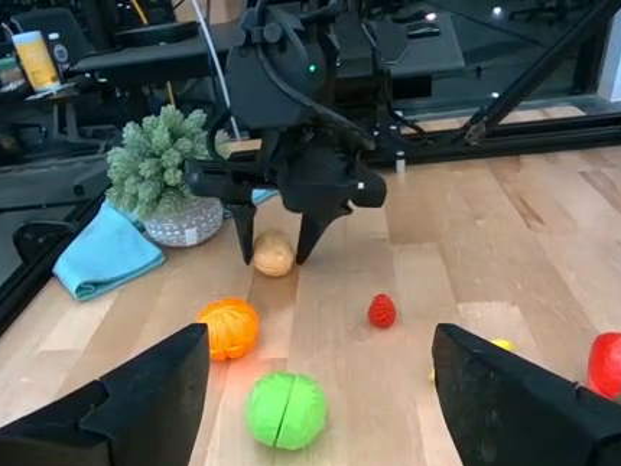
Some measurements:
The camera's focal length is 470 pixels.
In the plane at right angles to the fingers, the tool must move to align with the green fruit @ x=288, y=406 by 0.7 cm to the left and 12.3 cm down.
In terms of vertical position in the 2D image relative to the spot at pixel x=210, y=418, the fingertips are further up.
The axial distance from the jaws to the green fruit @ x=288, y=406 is 14.2 cm.
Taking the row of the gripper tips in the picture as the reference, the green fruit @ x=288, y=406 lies below it.
